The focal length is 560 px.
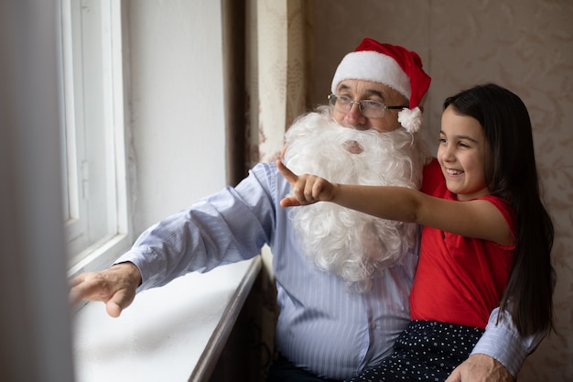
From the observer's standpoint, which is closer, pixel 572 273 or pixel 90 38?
pixel 90 38

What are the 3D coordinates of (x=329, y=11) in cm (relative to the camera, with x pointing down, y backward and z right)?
(-67, -208, 16)

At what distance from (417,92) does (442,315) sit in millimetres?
597

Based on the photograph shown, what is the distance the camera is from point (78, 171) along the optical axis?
4.82 feet

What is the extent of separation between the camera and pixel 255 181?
155 cm

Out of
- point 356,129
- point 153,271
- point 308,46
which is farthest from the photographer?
point 308,46

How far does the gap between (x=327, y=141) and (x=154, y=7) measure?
67 centimetres

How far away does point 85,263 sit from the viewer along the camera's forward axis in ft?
4.61

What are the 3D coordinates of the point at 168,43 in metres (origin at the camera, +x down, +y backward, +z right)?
(-0.45, -1.69, -0.36)

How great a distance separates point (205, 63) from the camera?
170 cm

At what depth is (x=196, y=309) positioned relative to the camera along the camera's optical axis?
1375mm

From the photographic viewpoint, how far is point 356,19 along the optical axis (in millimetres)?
2074

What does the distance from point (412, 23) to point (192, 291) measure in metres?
1.27

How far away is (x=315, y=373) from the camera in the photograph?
4.80 feet

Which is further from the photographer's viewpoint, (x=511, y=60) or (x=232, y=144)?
(x=511, y=60)

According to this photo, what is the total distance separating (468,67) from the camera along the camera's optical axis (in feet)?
6.80

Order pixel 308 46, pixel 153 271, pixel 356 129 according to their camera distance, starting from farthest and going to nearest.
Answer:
pixel 308 46, pixel 356 129, pixel 153 271

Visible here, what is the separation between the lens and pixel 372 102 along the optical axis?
1.54m

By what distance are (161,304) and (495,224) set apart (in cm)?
81

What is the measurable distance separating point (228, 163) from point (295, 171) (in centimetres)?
26

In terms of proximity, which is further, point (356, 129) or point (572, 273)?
point (572, 273)

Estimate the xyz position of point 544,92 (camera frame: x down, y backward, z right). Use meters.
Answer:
(-0.37, -2.07, 0.95)

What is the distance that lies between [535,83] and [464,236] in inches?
42.2
